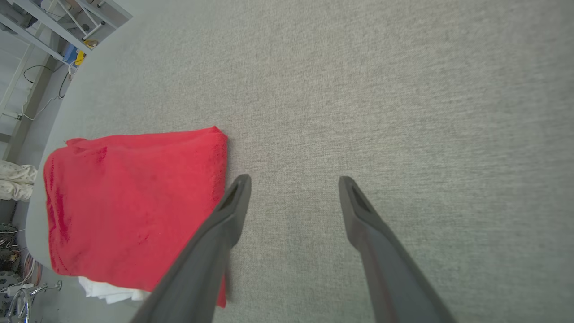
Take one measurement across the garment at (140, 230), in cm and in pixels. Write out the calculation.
Physical size ~ 14.1 cm
Edges: (133, 135), (145, 289)
Apparent size = sqrt((145 - 133)**2 + (289 - 135)**2) = 154 px
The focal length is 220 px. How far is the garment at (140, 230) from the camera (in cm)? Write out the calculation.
Distance from the camera = focal length * physical size / apparent size = 220 * 14.1 / 154 = 20.1 cm
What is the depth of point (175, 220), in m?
0.17
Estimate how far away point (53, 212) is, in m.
0.22
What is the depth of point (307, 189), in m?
0.15
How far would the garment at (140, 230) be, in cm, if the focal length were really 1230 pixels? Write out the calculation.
Distance from the camera = focal length * physical size / apparent size = 1230 * 14.1 / 154 = 112.6 cm
